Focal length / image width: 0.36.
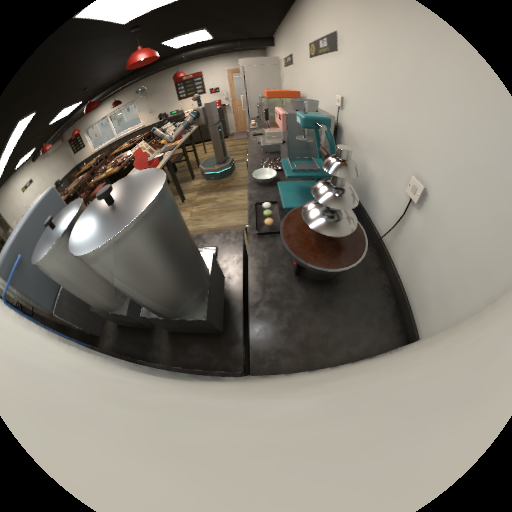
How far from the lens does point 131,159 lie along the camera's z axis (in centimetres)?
248.6

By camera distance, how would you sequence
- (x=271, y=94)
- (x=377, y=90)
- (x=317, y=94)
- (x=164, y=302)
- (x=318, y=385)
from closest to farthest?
(x=318, y=385)
(x=164, y=302)
(x=377, y=90)
(x=317, y=94)
(x=271, y=94)

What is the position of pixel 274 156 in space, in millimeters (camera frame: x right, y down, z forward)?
(148, -796, 1301)

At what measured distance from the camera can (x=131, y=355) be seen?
1.701 feet

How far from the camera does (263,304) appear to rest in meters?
0.620

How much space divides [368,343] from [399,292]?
23.6 cm

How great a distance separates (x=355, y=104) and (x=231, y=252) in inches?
38.55

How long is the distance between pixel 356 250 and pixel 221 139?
266.9 cm

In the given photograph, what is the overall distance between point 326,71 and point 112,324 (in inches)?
74.79

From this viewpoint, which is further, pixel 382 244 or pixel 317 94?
pixel 317 94

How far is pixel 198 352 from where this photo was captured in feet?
1.747

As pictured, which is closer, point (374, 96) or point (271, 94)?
point (374, 96)

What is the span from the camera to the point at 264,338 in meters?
0.550

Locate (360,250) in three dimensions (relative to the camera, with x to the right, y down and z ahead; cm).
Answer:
(33.5, -1.8, 51.6)

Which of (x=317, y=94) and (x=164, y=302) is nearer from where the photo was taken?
(x=164, y=302)

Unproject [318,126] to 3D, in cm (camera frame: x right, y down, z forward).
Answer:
(24.0, -49.8, 54.7)

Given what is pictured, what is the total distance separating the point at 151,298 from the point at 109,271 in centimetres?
11.7

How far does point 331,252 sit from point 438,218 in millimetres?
375

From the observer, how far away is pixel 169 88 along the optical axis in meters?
3.050

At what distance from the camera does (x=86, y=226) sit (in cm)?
22.6

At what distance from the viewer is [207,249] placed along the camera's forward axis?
2.482ft

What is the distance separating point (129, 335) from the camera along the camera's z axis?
0.568 m

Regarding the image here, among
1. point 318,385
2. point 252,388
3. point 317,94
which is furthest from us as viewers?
point 317,94
